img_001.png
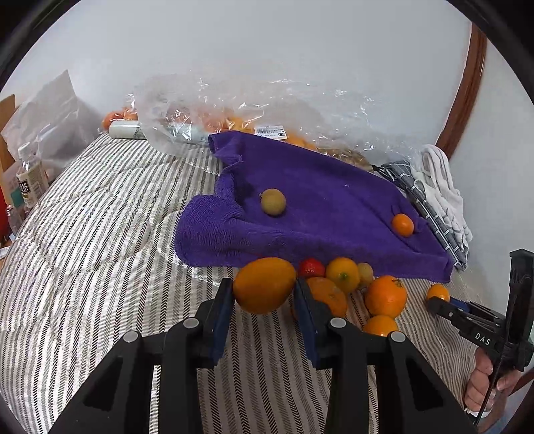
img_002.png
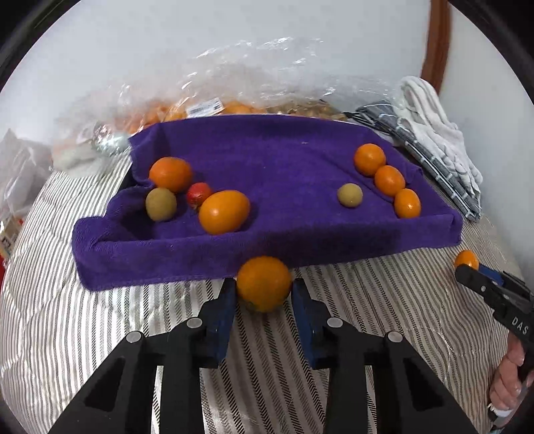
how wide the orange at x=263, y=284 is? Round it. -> 3 cm
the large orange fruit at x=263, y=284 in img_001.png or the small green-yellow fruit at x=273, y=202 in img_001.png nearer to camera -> The large orange fruit
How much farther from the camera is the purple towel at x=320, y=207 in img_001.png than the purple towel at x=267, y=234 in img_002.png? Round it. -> 14 cm
